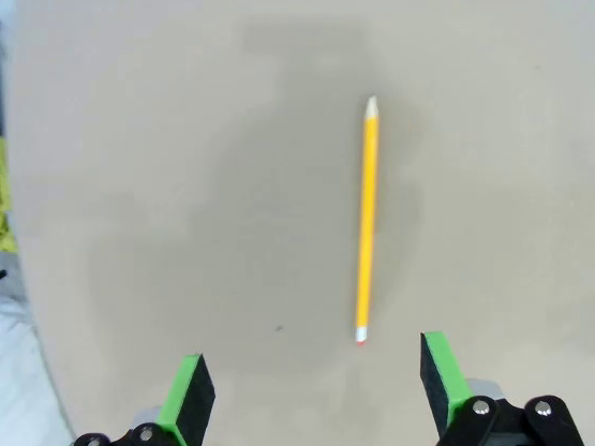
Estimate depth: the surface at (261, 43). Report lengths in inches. around 9.2 inches
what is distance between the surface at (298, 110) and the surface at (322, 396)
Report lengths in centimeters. around 23.5 centimeters
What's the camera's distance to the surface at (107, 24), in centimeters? around 23.0 centimeters
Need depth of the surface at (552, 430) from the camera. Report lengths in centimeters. around 7.5 centimeters
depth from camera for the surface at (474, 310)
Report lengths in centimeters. around 28.6 centimeters
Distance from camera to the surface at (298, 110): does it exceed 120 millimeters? yes
